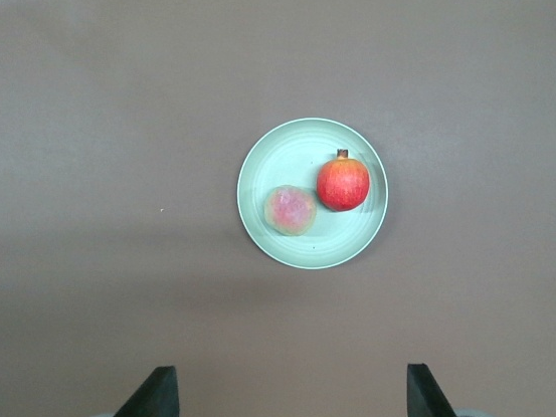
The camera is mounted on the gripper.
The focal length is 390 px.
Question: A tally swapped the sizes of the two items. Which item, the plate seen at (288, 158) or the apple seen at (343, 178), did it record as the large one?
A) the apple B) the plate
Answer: A)

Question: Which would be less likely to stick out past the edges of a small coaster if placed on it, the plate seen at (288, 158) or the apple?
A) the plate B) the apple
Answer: B)

